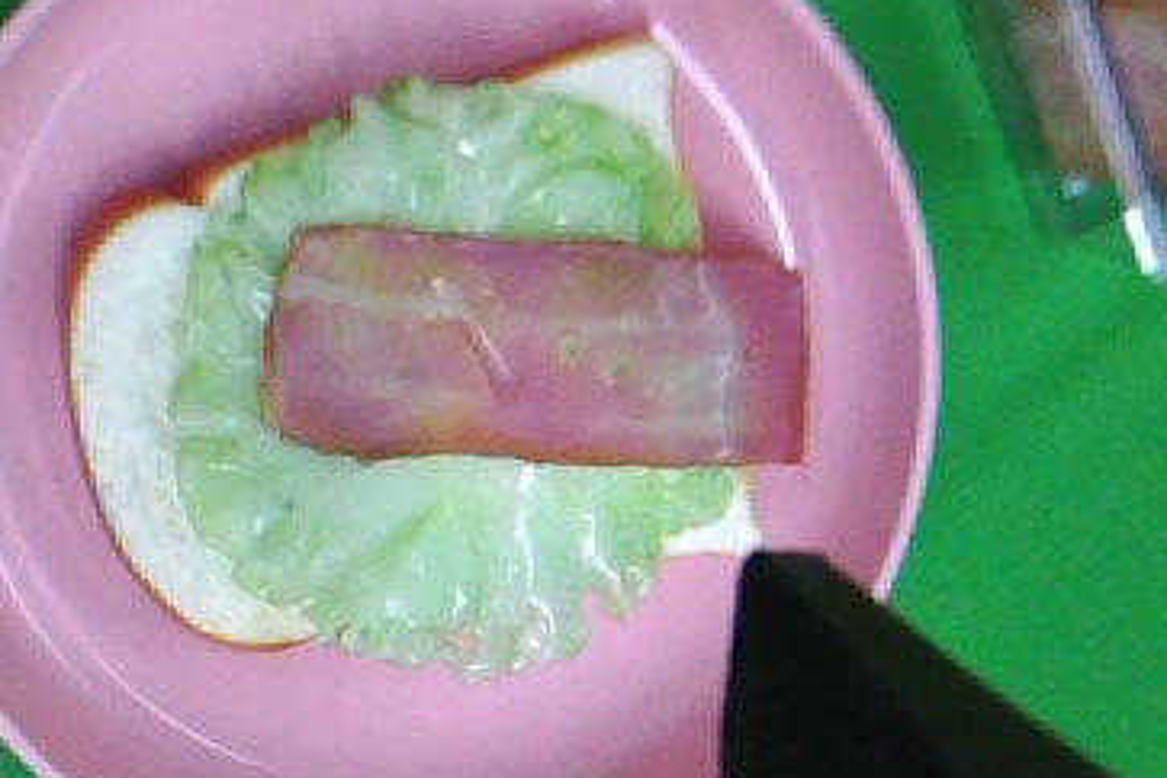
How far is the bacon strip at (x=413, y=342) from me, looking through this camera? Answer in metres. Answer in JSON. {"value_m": 0.309}
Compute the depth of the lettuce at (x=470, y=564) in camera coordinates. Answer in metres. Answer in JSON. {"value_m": 0.322}
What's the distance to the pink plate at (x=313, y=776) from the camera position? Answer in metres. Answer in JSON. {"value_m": 0.336}
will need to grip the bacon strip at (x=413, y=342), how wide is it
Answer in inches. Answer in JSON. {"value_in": 1.7}
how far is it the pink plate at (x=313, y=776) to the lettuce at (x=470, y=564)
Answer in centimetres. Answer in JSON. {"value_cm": 5.9}
